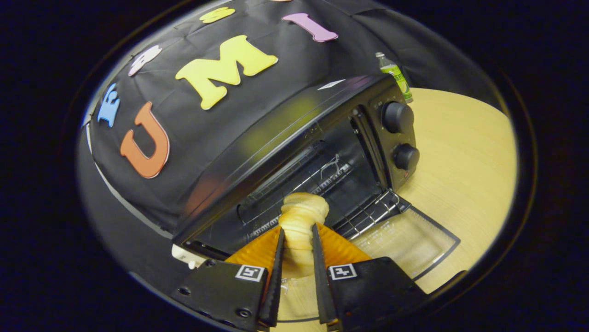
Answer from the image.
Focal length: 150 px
### Where in the image do you see the black toaster oven, and how far from the camera (in mm)?
(294, 138), 99 millimetres

### Could you estimate how much farther pixel (228, 70) is from the camera than pixel (284, 152)? Use mm.
284 millimetres

### Which one is more in the foreground, pixel (415, 128) or pixel (189, 174)?
pixel (415, 128)

